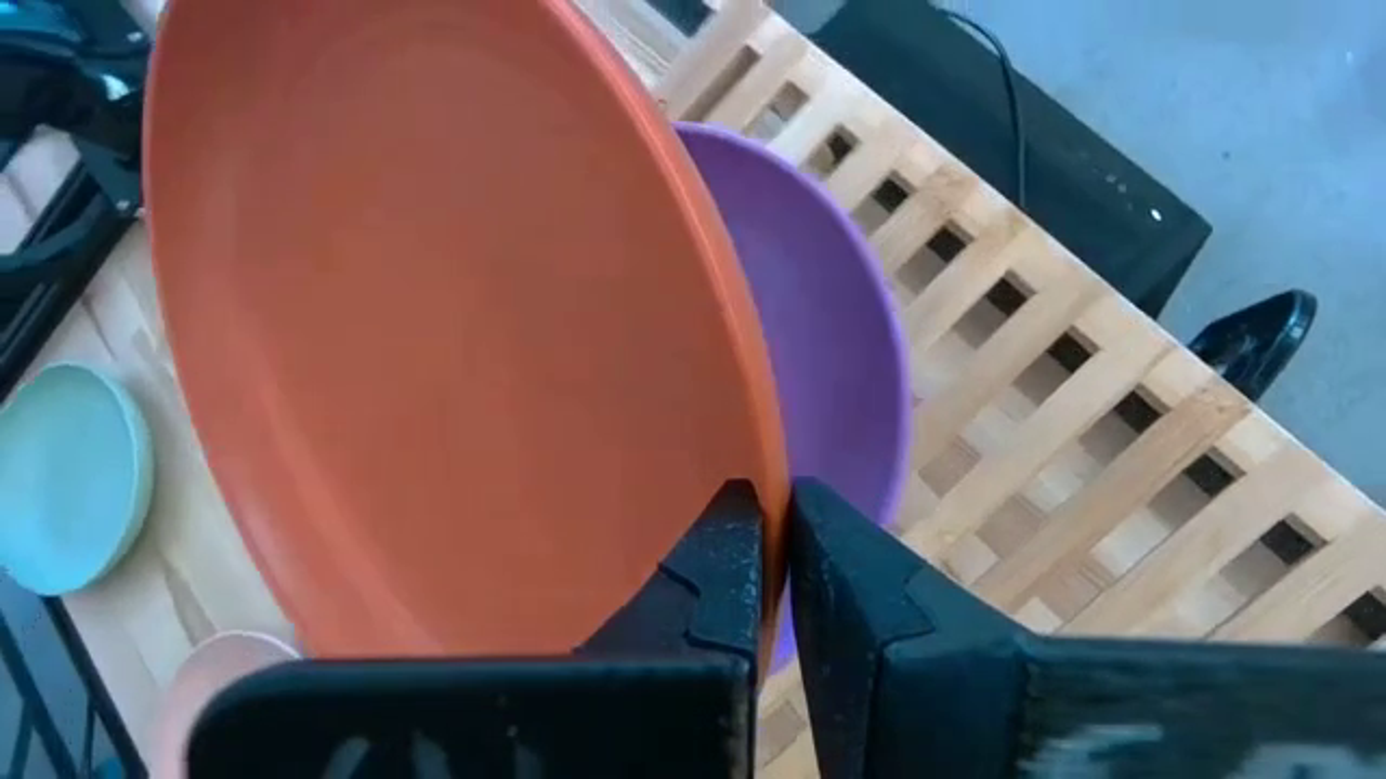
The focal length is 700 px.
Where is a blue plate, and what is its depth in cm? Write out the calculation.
Position in the image: (74, 429)
Opposite edges: (76, 366), (76, 589)
Span in pixels = 589 − 366 = 223 px
Actual span ≈ 19.3 cm
Distance from the camera = focal length × actual span ÷ span in pixels = 700 × 19.3 ÷ 223 = 60.6 cm
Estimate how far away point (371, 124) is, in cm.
14.9
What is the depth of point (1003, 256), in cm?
23.4
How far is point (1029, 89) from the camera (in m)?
0.721
